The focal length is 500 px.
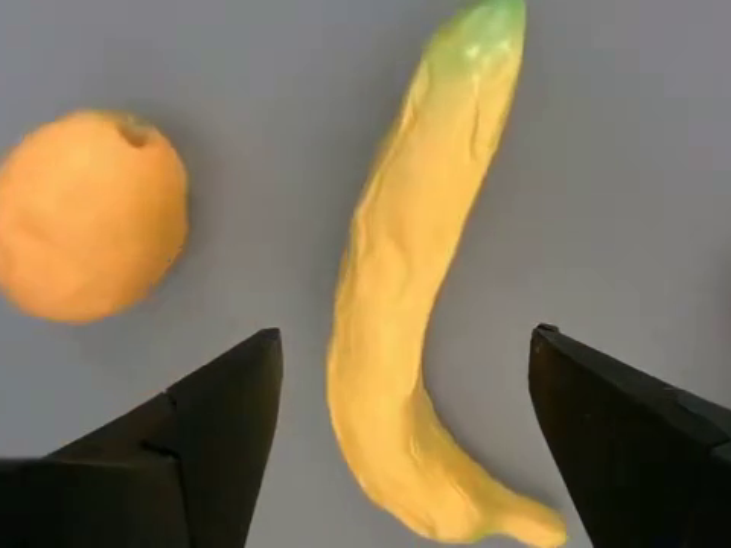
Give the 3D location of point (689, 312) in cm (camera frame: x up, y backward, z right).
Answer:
(-1.2, -15.2, 10.0)

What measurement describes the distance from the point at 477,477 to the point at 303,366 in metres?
0.08

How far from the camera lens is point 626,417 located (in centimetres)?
7.2

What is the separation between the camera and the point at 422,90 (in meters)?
0.12

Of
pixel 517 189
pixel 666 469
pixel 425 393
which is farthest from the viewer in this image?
pixel 425 393

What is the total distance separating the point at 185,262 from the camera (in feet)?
0.63

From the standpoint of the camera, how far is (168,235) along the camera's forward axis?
0.15 metres

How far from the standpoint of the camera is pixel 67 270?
0.15 meters

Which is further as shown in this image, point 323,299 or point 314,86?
point 323,299

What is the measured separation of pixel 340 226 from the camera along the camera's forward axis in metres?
0.17

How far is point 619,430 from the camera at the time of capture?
74 mm

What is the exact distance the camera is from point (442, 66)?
0.402ft

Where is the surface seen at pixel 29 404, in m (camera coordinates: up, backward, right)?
(-0.065, -0.246, -0.167)

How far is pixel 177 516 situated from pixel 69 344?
0.20 metres

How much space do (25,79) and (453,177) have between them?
0.541 ft

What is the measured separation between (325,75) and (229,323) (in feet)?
0.33

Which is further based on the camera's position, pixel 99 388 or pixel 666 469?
pixel 99 388

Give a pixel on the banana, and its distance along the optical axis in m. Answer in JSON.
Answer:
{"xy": [418, 288], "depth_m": 0.141}
